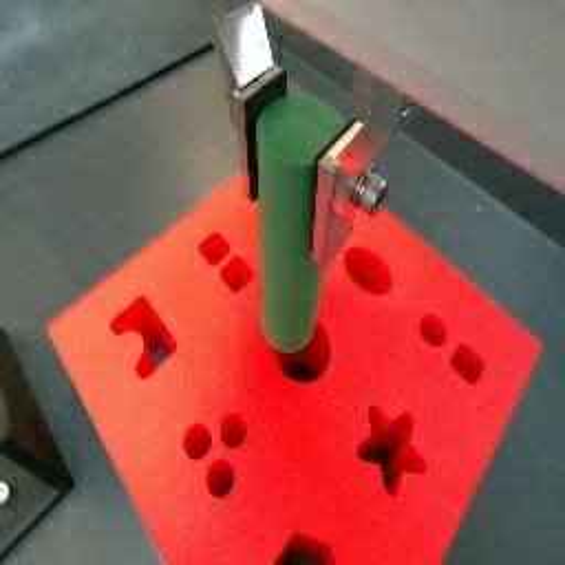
Of the spot at <462, 76> and the spot at <378, 427>, the shallower in depth is the spot at <462, 76>.
The depth of the spot at <462, 56> is 2.5 inches.
Along the camera's viewing axis, the spot at <336, 438> is 7.6 inches out.
In camera coordinates, the spot at <541, 111> has a depth of 2.4 inches.
Seen from the camera, of the spot at <197, 162> and the spot at <197, 413> the further one is the spot at <197, 162>.
